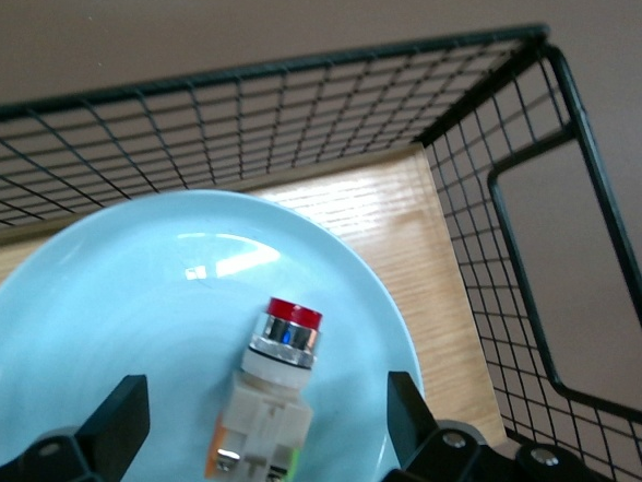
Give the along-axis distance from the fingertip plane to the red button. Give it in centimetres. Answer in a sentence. Projected onto the approach axis, the distance from the fingertips to the red button comes to 1.5 centimetres.
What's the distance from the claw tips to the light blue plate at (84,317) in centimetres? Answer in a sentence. The light blue plate sits 9.5 centimetres from the gripper's fingertips.
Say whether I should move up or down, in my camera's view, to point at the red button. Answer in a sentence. In the camera picture, the jaws need to travel toward the red button by going down.
